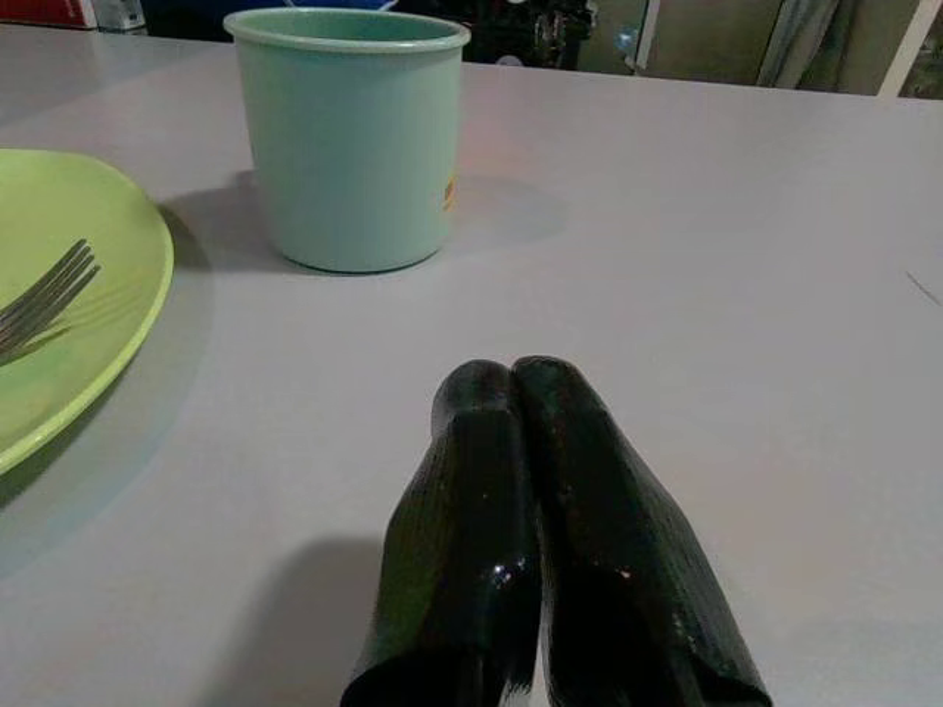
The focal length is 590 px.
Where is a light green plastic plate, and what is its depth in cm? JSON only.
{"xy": [109, 332], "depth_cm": 16.3}
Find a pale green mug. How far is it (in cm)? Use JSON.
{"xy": [348, 89], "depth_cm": 18.5}
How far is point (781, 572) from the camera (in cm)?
12.9
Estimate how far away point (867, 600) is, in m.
0.12
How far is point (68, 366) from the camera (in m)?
0.15
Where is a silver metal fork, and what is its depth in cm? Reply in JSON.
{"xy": [27, 315], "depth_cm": 17.0}
